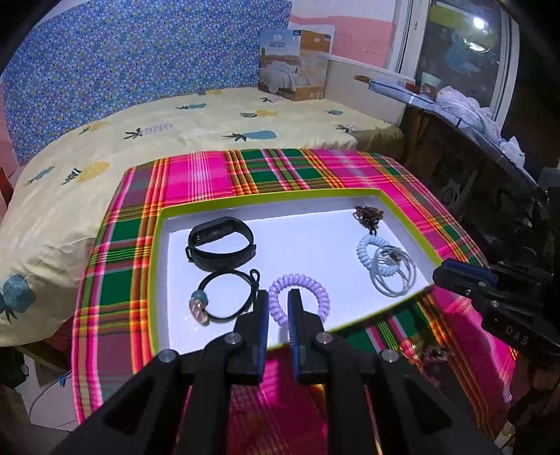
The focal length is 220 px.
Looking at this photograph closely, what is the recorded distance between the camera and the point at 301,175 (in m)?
0.33

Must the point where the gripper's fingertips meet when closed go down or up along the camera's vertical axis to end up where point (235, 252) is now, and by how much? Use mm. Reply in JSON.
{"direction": "up", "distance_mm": 24}

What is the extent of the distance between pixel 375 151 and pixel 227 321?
969 mm

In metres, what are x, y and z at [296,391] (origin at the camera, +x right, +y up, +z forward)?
(0.014, -0.109, 0.127)

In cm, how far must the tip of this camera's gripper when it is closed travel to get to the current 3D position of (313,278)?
7.4

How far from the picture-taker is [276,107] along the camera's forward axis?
0.97 m

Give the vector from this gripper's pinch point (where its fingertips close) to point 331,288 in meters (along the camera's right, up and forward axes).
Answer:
(0.050, -0.009, 0.061)

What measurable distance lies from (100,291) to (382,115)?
4.857ft

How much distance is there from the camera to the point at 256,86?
1.30 meters

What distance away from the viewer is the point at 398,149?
39.00 inches

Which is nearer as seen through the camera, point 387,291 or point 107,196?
point 387,291

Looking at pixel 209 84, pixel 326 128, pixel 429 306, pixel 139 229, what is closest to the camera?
pixel 429 306

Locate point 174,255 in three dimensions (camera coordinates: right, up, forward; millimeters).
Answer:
(-102, -15, 196)

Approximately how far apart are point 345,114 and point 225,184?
1.15 m

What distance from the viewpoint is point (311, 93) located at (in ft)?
3.92

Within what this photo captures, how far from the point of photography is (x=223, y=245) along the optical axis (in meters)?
0.21

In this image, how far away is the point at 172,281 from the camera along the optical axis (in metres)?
0.18

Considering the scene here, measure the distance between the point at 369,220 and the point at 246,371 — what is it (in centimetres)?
23.5

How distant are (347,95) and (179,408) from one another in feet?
5.27

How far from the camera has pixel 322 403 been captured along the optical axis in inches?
4.77

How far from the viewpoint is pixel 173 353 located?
0.07 meters

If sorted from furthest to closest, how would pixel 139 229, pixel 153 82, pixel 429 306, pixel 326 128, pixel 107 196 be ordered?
pixel 153 82 → pixel 326 128 → pixel 107 196 → pixel 139 229 → pixel 429 306

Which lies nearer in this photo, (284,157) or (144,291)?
(144,291)

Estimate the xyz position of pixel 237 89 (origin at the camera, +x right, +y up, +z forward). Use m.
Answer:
(-0.273, 1.045, 1.200)

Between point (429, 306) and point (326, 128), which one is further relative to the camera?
point (326, 128)

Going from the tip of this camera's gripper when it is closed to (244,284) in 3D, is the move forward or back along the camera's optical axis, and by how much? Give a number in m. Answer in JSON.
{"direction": "forward", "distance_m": 0.053}

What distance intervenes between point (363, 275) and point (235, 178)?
0.22 meters
